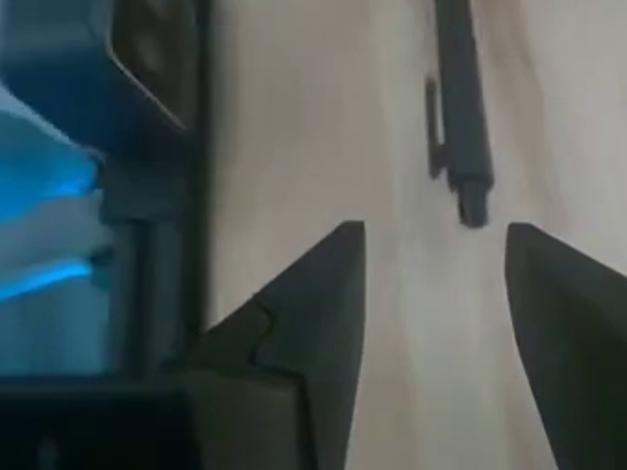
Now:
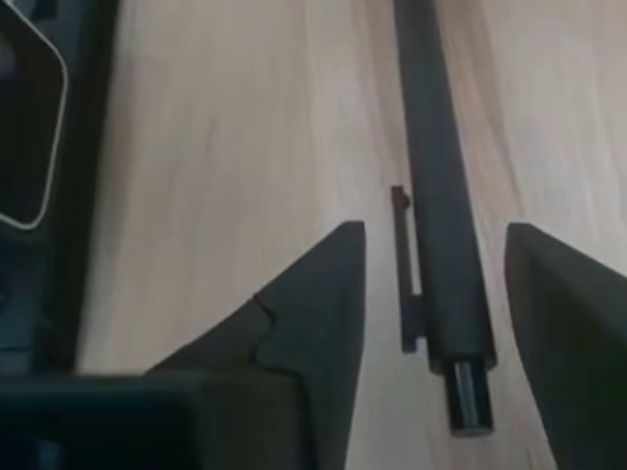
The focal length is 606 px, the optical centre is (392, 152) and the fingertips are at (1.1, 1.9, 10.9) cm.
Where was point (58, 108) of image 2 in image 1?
[190, 41]
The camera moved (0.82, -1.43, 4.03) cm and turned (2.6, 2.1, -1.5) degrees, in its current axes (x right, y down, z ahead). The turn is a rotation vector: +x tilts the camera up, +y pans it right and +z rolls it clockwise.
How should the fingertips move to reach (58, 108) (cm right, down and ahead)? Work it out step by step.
Same point in image 1: (190, 41)
Lens distortion: small
Corrected for the turn = (190, 41) rotated by (-2.6, -2.1, 1.5) degrees = (169, 62)
Shift in x = 169 − 58 = 111 px
Pixels from centre = 169 − 392 = -223 px
Depth = (focal length × move right − pixels from centre × move ahead) ÷ shift = (606 × 0.82 − (-223) × 4.03) ÷ 111 = (496.92 − (-898.69)) ÷ 111 = 1395.61 ÷ 111 = 12.6 cm
Right of the camera = (x − centre x) × depth ÷ focal length = (58 − 392) × 12.6 ÷ 606 = -6.9 cm
Down from the camera = (y − centre y) × depth ÷ focal length = (108 − 152) × 12.6 ÷ 606 = -0.9 cm
From the fingertips = (right, down, depth) − fingertips = (-6.9, -0.9, 12.6) − (1.1, 1.9, 10.9) = (-8.0, -2.8, 1.7) cm
Between the fingers? no
